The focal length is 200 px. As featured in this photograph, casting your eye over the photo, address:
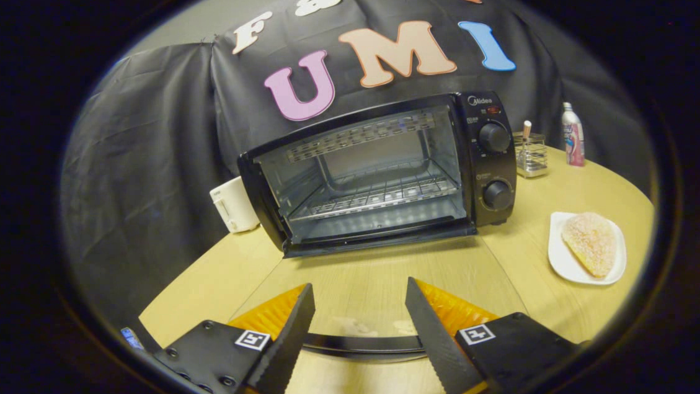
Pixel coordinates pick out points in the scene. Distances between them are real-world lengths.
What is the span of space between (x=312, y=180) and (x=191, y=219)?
667 mm

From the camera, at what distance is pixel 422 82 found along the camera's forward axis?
0.544 meters

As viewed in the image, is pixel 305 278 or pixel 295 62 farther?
pixel 295 62

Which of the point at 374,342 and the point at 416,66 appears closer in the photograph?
the point at 374,342

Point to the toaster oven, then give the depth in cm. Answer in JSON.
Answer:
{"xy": [376, 175], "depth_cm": 46.6}

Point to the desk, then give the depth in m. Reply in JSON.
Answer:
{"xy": [519, 268], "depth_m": 0.149}

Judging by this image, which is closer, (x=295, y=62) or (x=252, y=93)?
(x=295, y=62)

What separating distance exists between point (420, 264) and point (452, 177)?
14.3 cm

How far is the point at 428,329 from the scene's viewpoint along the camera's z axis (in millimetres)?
81

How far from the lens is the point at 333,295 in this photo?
0.207m

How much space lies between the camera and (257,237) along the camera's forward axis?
0.452 meters

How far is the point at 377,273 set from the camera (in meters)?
0.224

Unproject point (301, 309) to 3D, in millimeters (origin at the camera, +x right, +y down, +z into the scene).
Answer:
(-31, 77, 102)

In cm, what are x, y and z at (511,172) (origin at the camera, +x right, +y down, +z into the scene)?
(18.8, -3.6, 18.0)

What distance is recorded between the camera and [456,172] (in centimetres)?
22.8

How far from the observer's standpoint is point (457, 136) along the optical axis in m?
0.190

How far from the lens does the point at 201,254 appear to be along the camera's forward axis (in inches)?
26.10

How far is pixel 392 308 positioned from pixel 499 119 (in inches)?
9.97

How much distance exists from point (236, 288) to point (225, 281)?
53 mm
